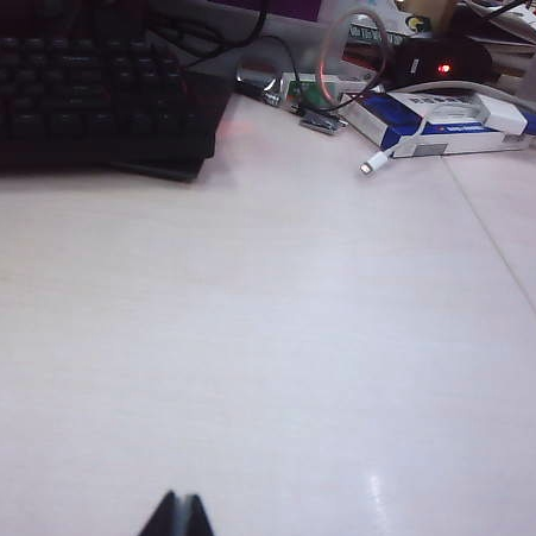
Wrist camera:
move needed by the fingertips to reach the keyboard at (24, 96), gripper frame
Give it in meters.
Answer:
left: 0.139, up: 0.013, forward: 0.324
